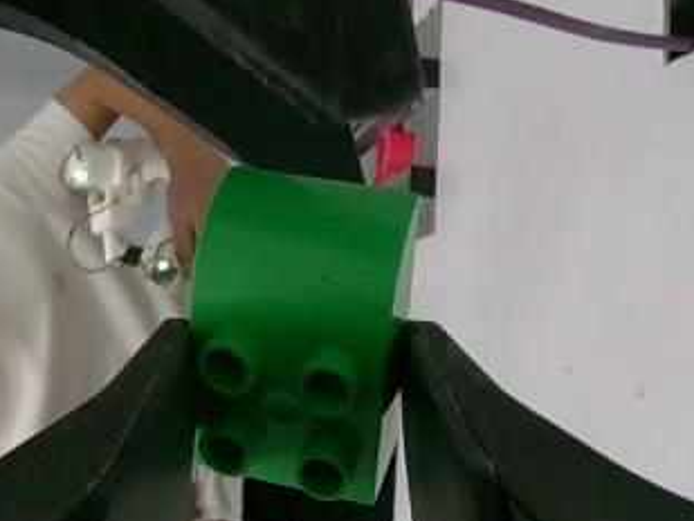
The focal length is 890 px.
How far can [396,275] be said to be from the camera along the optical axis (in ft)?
0.419

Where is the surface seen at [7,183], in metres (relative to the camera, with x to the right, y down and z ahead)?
(-0.422, -0.097, 1.081)

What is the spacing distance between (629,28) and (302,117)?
1.269 feet

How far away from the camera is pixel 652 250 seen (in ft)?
1.540

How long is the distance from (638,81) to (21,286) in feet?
2.656

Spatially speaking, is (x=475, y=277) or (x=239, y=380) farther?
(x=475, y=277)

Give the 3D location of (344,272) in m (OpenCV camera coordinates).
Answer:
(0.000, 0.002, 0.129)

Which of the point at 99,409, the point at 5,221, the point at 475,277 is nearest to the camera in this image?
the point at 99,409

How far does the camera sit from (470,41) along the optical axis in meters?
0.761

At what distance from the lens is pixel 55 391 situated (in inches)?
42.39

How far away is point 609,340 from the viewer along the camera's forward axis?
1.662 feet

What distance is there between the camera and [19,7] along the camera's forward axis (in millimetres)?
172

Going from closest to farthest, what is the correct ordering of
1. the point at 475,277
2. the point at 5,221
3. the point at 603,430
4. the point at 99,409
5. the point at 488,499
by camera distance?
the point at 488,499 → the point at 99,409 → the point at 603,430 → the point at 475,277 → the point at 5,221

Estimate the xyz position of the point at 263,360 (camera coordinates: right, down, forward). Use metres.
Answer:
(-0.012, 0.015, 0.131)

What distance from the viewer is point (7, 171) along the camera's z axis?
1087 mm

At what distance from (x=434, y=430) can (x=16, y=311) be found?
103.7 cm

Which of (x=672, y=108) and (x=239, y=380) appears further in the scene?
(x=672, y=108)

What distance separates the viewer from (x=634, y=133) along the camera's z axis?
1.620 ft

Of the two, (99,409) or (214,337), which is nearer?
(99,409)

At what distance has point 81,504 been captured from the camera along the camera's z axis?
74mm

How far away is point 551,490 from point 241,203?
2.81 inches

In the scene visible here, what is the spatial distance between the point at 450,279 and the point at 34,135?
1.987 feet

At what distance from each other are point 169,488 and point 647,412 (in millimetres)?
404
